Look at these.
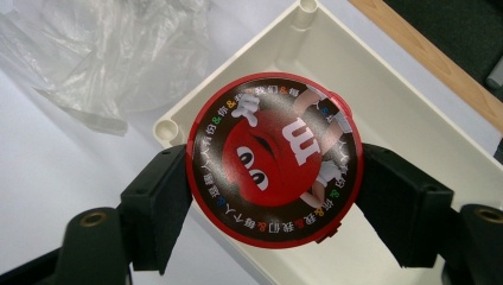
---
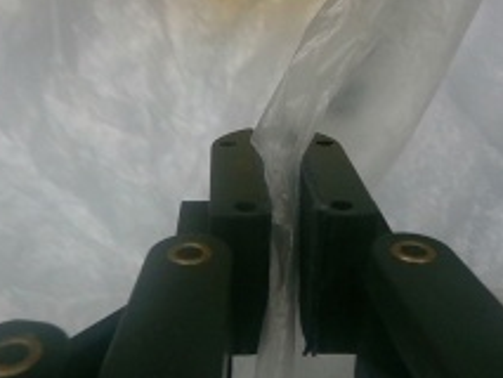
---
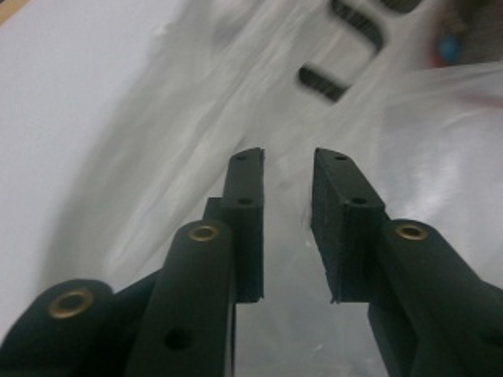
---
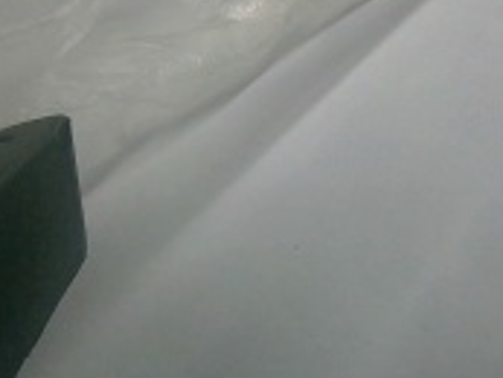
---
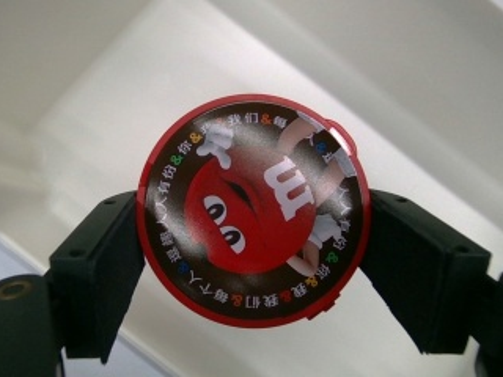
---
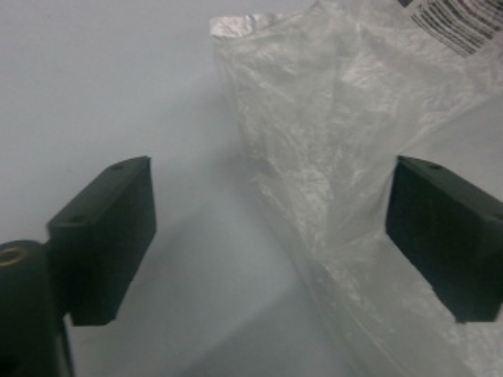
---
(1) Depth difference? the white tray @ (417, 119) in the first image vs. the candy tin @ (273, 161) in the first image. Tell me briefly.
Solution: 16.1 cm farther.
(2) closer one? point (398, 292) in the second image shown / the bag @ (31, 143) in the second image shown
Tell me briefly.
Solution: I'd say point (398, 292) in the second image shown.
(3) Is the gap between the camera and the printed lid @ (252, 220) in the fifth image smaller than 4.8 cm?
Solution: no
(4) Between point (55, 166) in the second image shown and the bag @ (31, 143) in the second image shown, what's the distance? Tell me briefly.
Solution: 1.5 cm or so.
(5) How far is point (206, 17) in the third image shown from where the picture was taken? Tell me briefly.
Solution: The depth is 20.3 cm.
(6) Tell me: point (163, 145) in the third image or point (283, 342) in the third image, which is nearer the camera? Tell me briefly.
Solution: Point (283, 342) in the third image is closer.
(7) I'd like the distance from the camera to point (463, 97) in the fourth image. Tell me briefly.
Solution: I'd estimate 15.0 cm.
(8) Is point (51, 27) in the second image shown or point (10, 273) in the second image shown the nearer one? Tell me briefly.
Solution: That would be point (10, 273) in the second image shown.
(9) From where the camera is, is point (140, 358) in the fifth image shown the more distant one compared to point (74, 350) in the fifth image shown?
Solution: yes
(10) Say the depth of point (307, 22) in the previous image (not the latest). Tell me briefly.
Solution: It's roughly 21.1 cm from the lens.
